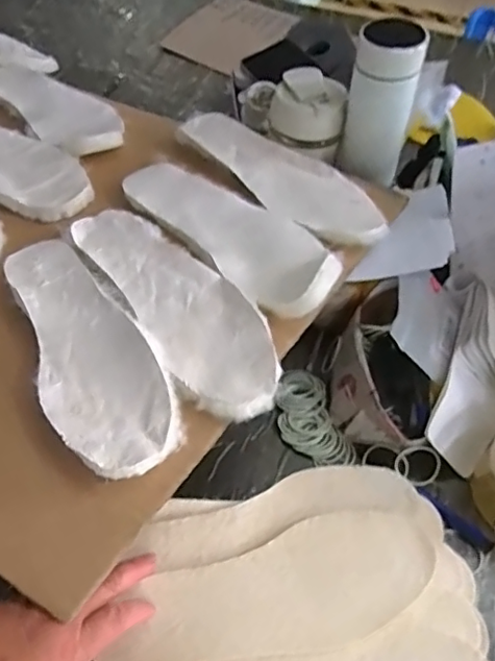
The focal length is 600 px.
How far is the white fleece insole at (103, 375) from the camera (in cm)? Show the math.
Opposite edges: (24, 248), (148, 471)
Physical span ~ 21.1 cm
Span in pixels = sqrt((148 - 24)**2 + (471 - 248)**2) = 255 px
Depth = focal length * physical span / span in pixels = 600 * 21.1 / 255 = 49.6 cm
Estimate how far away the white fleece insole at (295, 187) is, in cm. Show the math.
Opposite edges: (183, 124), (384, 234)
Physical span ~ 23.6 cm
Span in pixels = sqrt((384 - 183)**2 + (234 - 124)**2) = 229 px
Depth = focal length * physical span / span in pixels = 600 * 23.6 / 229 = 61.8 cm
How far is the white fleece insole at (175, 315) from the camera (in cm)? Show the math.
Opposite edges: (115, 209), (265, 412)
Physical span ~ 21.9 cm
Span in pixels = sqrt((265 - 115)**2 + (412 - 209)**2) = 252 px
Depth = focal length * physical span / span in pixels = 600 * 21.9 / 252 = 52.1 cm
